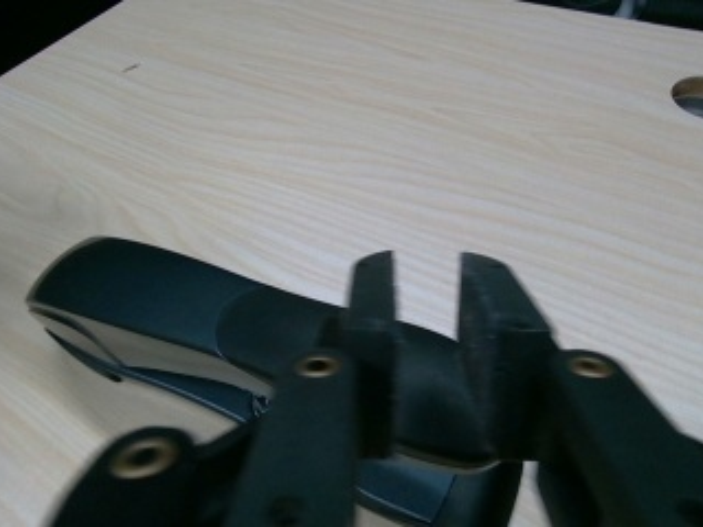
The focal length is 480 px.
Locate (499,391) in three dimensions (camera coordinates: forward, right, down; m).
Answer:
(0.077, 0.024, 0.021)

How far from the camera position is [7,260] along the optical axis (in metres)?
0.310

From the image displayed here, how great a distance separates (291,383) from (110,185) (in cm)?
32.0

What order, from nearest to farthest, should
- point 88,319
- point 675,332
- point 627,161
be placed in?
point 88,319
point 675,332
point 627,161

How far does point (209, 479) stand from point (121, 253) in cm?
16.0

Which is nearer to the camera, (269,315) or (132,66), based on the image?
(269,315)

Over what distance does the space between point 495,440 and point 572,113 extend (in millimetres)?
303

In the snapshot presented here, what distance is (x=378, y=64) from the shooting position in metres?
0.382

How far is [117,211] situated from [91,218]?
1.7cm

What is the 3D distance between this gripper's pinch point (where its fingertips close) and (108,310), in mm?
131

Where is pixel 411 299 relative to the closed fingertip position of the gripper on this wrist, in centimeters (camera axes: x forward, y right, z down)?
(13.9, 1.5, 1.3)

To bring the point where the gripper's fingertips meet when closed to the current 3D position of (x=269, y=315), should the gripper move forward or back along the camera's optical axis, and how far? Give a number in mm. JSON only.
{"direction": "forward", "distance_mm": 52}

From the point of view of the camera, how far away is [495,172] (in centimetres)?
29.6

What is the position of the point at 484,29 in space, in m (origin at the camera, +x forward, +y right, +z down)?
(0.393, 0.112, -0.197)

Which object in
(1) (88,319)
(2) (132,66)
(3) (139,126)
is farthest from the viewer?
(2) (132,66)

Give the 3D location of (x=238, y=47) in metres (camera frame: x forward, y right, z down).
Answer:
(0.427, -0.099, -0.190)

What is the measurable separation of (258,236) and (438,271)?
0.111m

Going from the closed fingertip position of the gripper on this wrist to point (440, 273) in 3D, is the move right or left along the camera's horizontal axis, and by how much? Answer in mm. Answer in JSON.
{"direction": "right", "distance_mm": 32}

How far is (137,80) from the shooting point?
417 millimetres

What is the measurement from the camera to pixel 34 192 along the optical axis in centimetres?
34.6

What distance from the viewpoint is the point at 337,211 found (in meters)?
0.295

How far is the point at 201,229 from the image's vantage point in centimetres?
30.3

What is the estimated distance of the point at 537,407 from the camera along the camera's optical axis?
0.251 feet

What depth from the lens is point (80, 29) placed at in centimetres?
48.4

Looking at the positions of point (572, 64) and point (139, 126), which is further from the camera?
point (139, 126)

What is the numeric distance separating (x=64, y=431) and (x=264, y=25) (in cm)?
37.0
